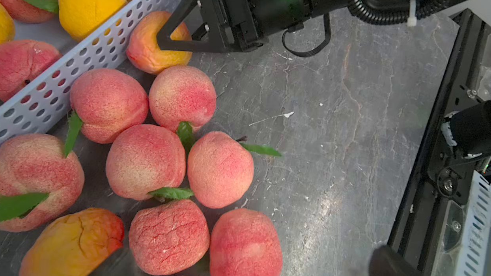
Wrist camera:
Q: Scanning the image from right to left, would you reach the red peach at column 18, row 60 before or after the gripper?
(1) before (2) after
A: (2)
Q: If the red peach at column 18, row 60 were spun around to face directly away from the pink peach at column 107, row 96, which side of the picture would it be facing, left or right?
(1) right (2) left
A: (2)
